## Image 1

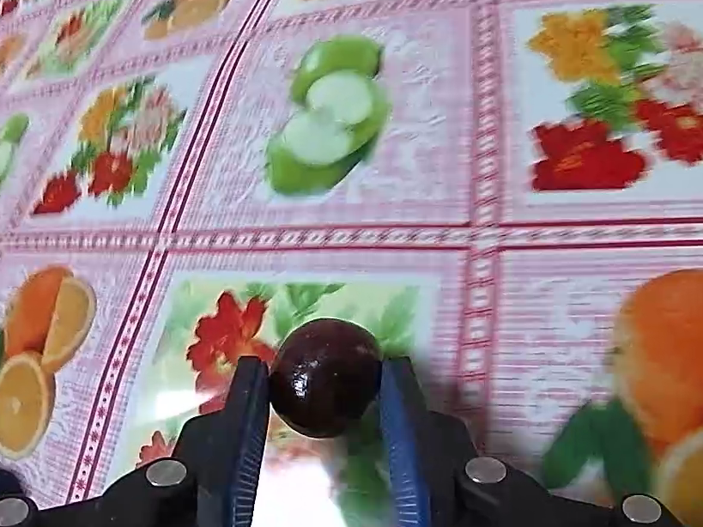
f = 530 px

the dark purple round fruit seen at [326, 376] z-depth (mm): 118
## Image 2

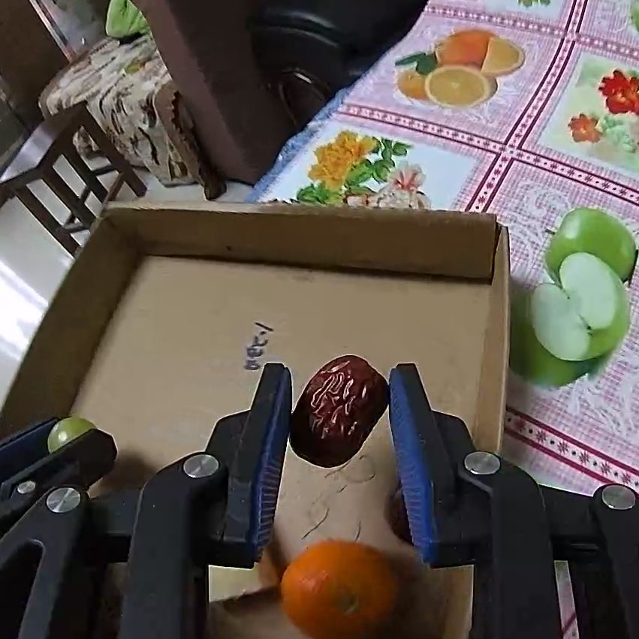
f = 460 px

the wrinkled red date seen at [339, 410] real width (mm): 22
